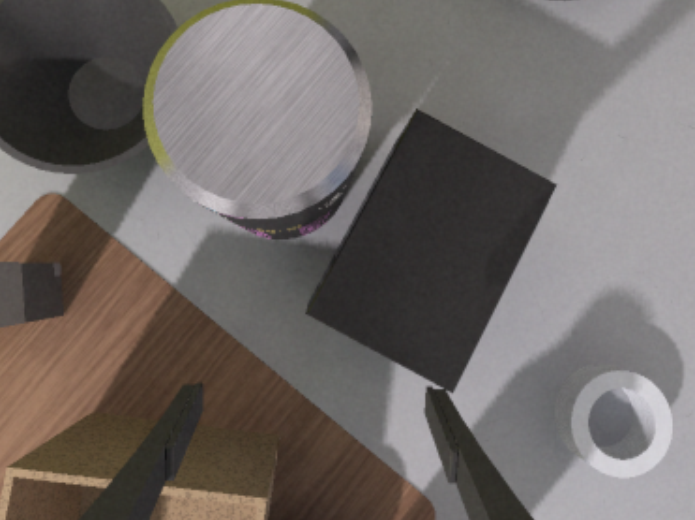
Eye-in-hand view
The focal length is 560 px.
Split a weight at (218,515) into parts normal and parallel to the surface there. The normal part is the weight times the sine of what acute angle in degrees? 90
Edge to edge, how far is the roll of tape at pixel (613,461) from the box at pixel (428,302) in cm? 6.6
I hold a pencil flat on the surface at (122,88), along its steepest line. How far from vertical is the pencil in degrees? 90
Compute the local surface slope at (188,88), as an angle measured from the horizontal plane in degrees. 0
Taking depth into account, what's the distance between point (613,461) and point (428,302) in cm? 12.8
